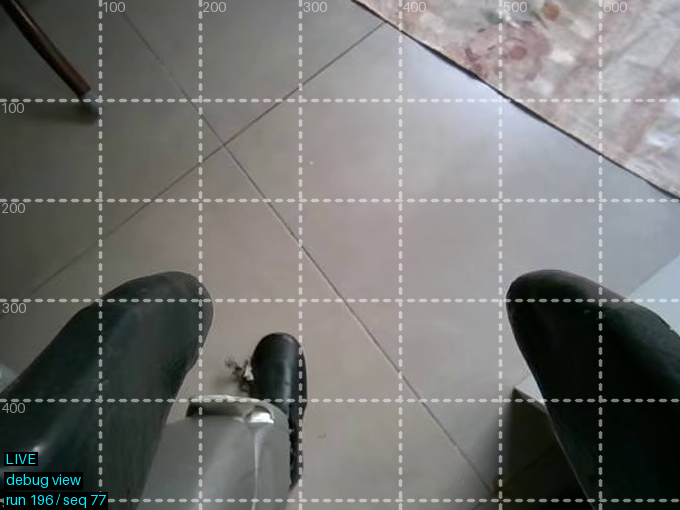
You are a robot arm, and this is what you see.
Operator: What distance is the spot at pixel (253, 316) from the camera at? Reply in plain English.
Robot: The camera is 67.8 cm from the spot at pixel (253, 316).
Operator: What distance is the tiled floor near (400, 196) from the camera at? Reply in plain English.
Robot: Around 68.6 cm.
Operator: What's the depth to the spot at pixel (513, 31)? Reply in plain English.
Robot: The spot at pixel (513, 31) sits about 69.9 cm away.
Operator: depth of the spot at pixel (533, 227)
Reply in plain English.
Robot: Close to 67.8 cm.
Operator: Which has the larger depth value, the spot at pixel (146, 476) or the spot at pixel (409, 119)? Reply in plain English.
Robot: The more distant is the spot at pixel (409, 119).
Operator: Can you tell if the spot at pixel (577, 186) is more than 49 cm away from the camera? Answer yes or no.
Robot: Yes
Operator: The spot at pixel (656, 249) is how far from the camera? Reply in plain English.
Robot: About 67.1 cm.
